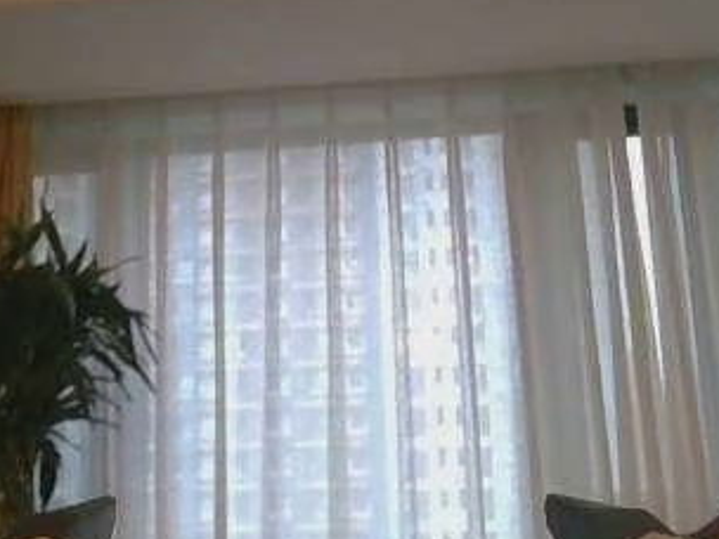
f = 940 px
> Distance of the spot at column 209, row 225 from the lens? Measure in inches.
Approximately 116.6 inches.
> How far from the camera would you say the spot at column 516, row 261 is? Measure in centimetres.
Looks like 288.7 centimetres.
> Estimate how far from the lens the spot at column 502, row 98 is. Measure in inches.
The depth is 118.3 inches.
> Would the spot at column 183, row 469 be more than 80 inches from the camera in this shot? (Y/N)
Y
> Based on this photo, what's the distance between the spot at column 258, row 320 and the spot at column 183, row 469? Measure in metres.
Approximately 0.512 metres.
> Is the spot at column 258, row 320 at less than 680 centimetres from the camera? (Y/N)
Y
